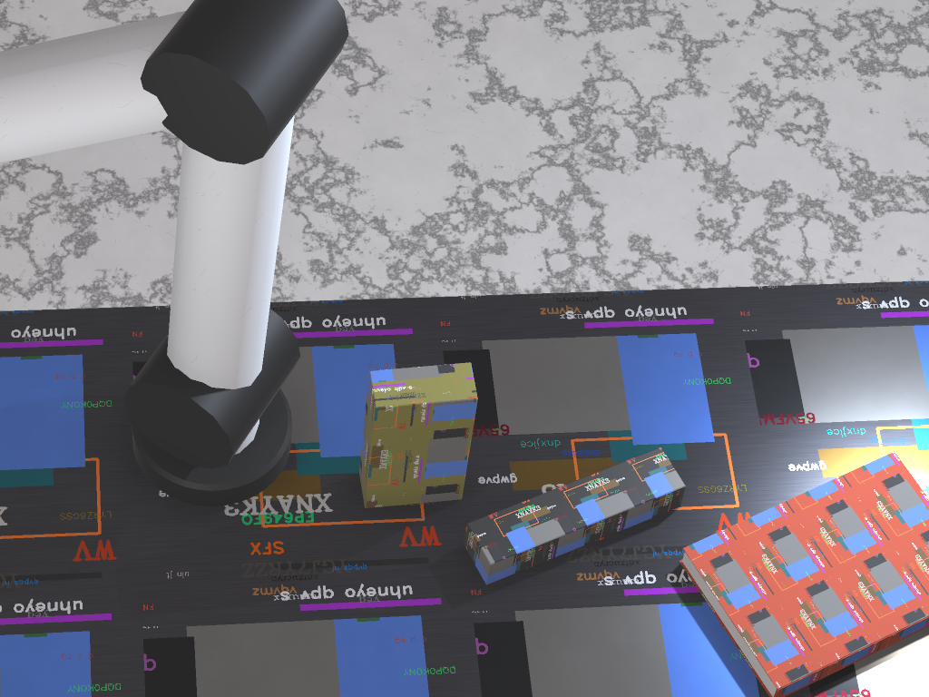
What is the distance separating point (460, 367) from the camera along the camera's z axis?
238.4cm

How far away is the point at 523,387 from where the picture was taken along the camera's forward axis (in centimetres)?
258.0

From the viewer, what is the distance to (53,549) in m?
2.44

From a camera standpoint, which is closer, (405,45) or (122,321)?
(122,321)

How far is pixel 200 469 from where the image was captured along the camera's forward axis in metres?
2.46

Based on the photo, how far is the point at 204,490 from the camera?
2.45 meters

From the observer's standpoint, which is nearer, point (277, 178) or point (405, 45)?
point (277, 178)

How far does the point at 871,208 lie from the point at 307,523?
136.0 cm

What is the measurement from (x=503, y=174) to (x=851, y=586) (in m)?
1.25

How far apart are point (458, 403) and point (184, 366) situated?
236mm

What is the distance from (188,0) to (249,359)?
1.45 metres

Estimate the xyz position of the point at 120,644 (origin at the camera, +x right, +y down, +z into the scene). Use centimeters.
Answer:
(-29.9, 25.7, 239.4)

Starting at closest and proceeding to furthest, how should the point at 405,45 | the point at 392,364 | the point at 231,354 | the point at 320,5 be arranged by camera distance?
the point at 320,5 → the point at 231,354 → the point at 392,364 → the point at 405,45

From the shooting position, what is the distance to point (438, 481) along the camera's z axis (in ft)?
8.11

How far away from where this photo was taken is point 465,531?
2.46 m

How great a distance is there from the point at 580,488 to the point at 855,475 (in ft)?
0.85

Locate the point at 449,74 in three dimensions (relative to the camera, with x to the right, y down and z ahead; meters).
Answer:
(-0.020, -0.364, 3.677)

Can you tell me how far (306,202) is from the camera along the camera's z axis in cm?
353.8

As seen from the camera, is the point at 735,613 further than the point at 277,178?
Yes

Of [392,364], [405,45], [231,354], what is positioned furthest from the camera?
[405,45]

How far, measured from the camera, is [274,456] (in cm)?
247.4

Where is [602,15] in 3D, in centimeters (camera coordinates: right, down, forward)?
(18.8, -45.2, 375.8)

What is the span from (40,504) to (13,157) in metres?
0.45
